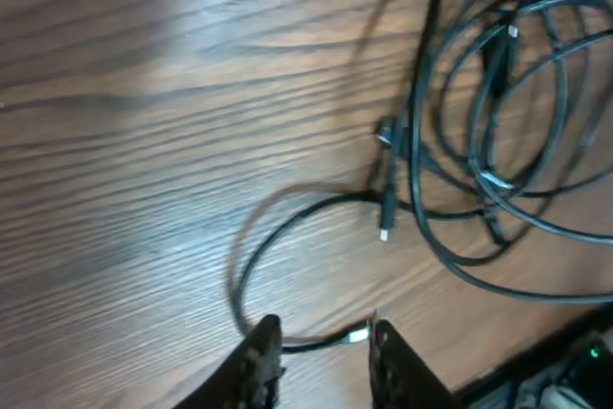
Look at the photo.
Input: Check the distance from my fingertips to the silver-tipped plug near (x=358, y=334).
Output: 188 mm.
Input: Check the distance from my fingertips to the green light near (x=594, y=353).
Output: 445 mm.
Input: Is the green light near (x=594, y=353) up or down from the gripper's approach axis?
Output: Down.
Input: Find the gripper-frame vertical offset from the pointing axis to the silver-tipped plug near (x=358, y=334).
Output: Down by 133 mm.
